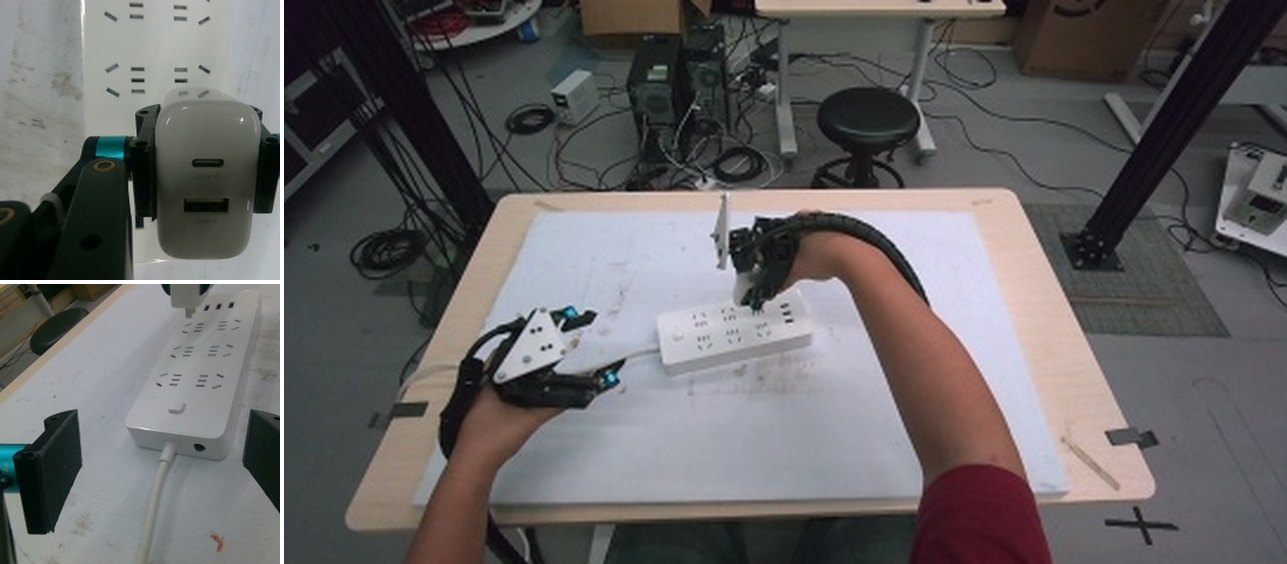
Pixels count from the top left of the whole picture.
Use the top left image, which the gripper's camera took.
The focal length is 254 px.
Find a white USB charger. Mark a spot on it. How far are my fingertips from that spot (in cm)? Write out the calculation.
Where the fingertips would meet: at (195, 159), depth ≈ 11.2 cm
White USB charger: at (203, 180), depth ≈ 8.5 cm
Ahead = object depth − fingertip depth = 8.5 − 11.2 = -2.7 cm
Right of the fingertips ≈ 0.0 cm
Down from the fingertips ≈ 0.5 cm
Total distance = √(ahead² + right² + down²) = √((-2.7)² + 0.0² + 0.5²) = 2.7 cm
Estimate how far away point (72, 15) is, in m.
0.165
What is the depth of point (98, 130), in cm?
14.6
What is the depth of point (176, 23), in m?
0.147
